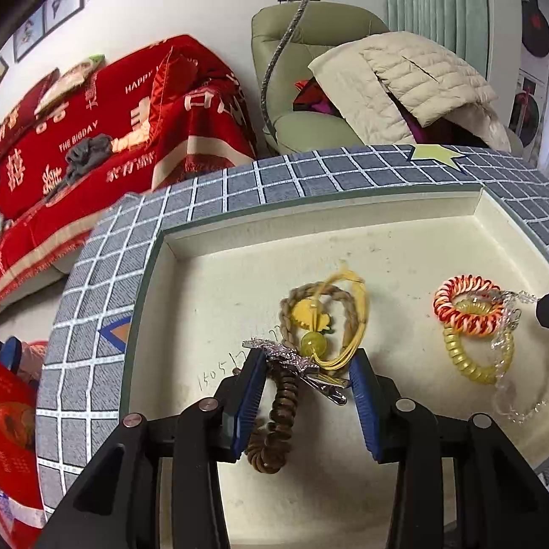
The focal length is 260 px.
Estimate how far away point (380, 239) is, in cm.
19.9
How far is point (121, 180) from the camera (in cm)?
66.4
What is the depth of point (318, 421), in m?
0.119
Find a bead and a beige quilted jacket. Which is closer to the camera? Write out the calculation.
Bead: at (313, 342), depth ~ 13.5 cm
Beige quilted jacket: at (432, 82), depth ~ 39.7 cm
Compare the depths: 13.5 < 39.7
Closer to the camera: bead
